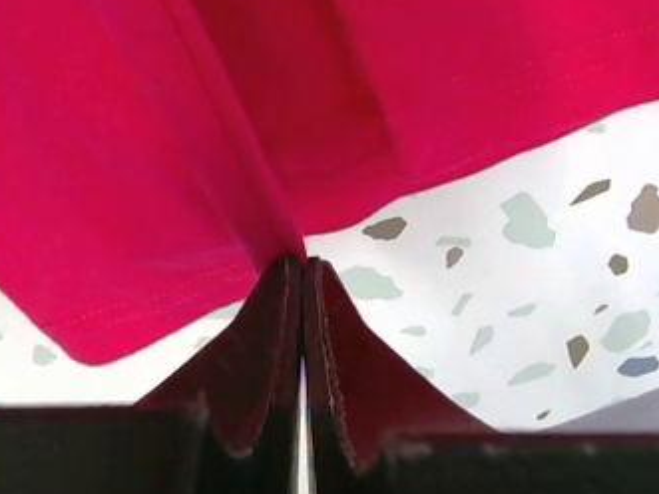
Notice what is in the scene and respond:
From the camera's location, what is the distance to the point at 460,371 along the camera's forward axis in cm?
28.2

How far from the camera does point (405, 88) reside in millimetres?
184

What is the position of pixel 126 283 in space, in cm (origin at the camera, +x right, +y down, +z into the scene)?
(-5.2, 0.9, 20.2)

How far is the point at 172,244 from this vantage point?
0.629ft

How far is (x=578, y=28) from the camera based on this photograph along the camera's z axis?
0.597 feet

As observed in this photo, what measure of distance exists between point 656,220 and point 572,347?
0.061m

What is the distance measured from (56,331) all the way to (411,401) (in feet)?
0.502

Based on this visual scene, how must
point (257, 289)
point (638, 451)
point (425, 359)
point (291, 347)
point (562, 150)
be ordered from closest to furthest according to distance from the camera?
point (638, 451) → point (291, 347) → point (257, 289) → point (562, 150) → point (425, 359)

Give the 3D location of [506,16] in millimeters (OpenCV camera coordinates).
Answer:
(41, -53, 178)

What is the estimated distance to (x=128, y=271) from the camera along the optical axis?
199 mm

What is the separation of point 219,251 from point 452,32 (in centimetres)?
7.7

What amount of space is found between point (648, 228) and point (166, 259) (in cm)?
14.6

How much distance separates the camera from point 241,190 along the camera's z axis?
175 millimetres

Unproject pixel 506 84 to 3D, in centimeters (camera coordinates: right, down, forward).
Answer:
(4.3, -3.9, 18.8)

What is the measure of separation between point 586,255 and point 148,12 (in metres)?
0.158

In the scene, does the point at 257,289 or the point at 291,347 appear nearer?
the point at 291,347

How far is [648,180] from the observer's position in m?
0.229

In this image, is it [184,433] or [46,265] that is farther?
[46,265]

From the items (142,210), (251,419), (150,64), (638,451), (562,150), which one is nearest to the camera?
(638,451)

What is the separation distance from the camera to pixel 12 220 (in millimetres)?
186

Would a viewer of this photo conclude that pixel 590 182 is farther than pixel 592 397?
No

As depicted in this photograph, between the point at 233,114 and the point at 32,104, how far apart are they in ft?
0.147

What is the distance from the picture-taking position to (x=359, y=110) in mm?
187
